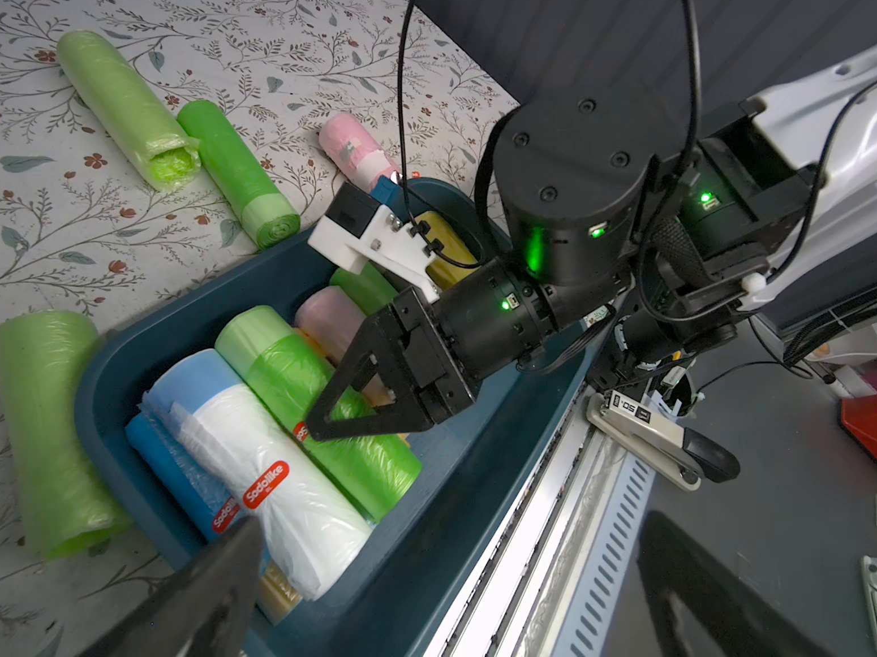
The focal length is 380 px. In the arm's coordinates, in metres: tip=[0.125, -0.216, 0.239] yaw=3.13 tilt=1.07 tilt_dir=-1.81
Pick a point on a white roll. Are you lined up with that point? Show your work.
White roll: pixel (269, 449)
Going straight down, the gripper lands at: (351, 553)
Gap right in the picture ≈ -0.053 m
Gap up in the picture ≈ 0.047 m
Picture right, in the arm's axes = (cos(yaw), sin(yaw)) = (cos(3.13), sin(3.13)) = (-1.000, 0.012)
Picture up, in the arm's axes = (-sin(yaw), cos(yaw)) = (-0.012, -1.000)
Move = gap right · picture right + gap up · picture up = -0.053 · (-1.000, 0.012) + 0.047 · (-0.012, -1.000) = (0.052, -0.048) m
Goal = tip + move = (0.125, -0.216) + (0.052, -0.048) = (0.177, -0.264) m
Distance to move = √(0.052² + (-0.048)²) = 0.071 m
Lined up (within 0.02 m)? 0.071 ≥ 0.02, so no
